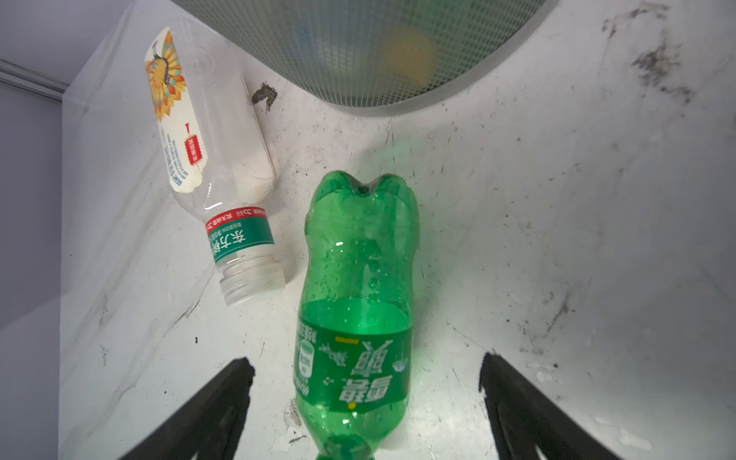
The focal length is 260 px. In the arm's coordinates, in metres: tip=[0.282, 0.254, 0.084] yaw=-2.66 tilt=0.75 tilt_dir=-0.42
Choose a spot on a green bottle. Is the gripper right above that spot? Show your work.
Green bottle: at (357, 278)
Going straight down, the gripper lands at: (388, 353)
Gap right in the picture ~ -0.012 m
Gap up in the picture ~ 0.030 m
Picture right, in the arm's axes = (cos(yaw), sin(yaw)) = (cos(-2.66), sin(-2.66)) = (-0.886, -0.463)
Picture up, in the arm's axes = (-sin(yaw), cos(yaw)) = (0.463, -0.886)
Move = gap right * picture right + gap up * picture up = -0.012 * (-0.886, -0.463) + 0.030 * (0.463, -0.886) = (0.025, -0.021) m
Goal = tip + move = (0.282, 0.254) + (0.025, -0.021) = (0.307, 0.233) m
Distance to move = sqrt(0.025**2 + (-0.021)**2) = 0.033 m
Lined up (within 0.02 m)? 0.033 >= 0.02, so no
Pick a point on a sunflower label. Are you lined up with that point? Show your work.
Sunflower label: at (176, 120)
Going straight down, the gripper lands at: (388, 353)
Gap right in the picture ~ -0.147 m
Gap up in the picture ~ 0.122 m
Picture right, in the arm's axes = (cos(yaw), sin(yaw)) = (cos(-2.66), sin(-2.66)) = (-0.886, -0.463)
Picture up, in the arm's axes = (-sin(yaw), cos(yaw)) = (0.463, -0.886)
Move = gap right * picture right + gap up * picture up = -0.147 * (-0.886, -0.463) + 0.122 * (0.463, -0.886) = (0.187, -0.040) m
Goal = tip + move = (0.282, 0.254) + (0.187, -0.040) = (0.469, 0.214) m
Distance to move = sqrt(0.187**2 + (-0.040)**2) = 0.191 m
Lined up (within 0.02 m)? 0.191 >= 0.02, so no
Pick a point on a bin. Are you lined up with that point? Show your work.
Bin: at (357, 51)
Going straight down, the gripper lands at: (388, 353)
Gap right in the picture ~ -0.005 m
Gap up in the picture ~ 0.121 m
Picture right, in the arm's axes = (cos(yaw), sin(yaw)) = (cos(-2.66), sin(-2.66)) = (-0.886, -0.463)
Picture up, in the arm's axes = (-sin(yaw), cos(yaw)) = (0.463, -0.886)
Move = gap right * picture right + gap up * picture up = -0.005 * (-0.886, -0.463) + 0.121 * (0.463, -0.886) = (0.060, -0.105) m
Goal = tip + move = (0.282, 0.254) + (0.060, -0.105) = (0.342, 0.149) m
Distance to move = sqrt(0.060**2 + (-0.105)**2) = 0.121 m
Lined up (within 0.02 m)? 0.121 >= 0.02, so no
